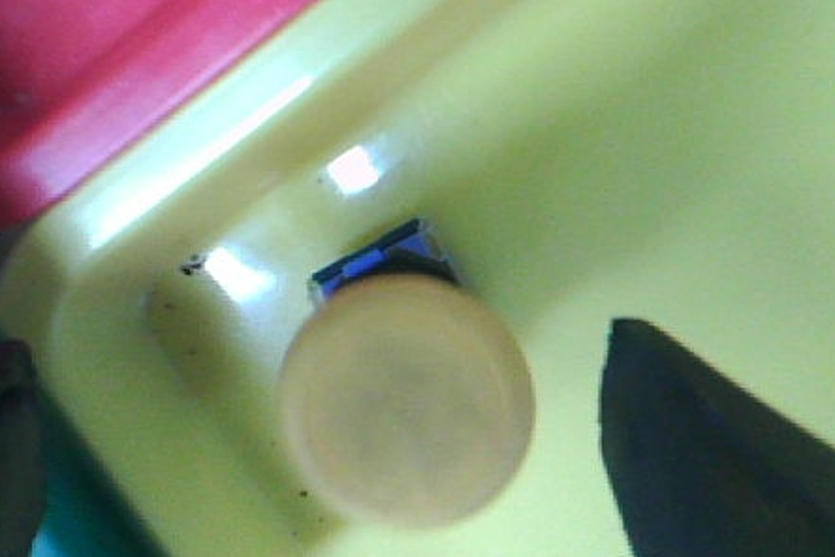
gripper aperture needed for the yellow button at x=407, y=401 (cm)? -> about 3.7 centimeters
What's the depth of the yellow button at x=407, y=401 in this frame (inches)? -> about 5.4 inches
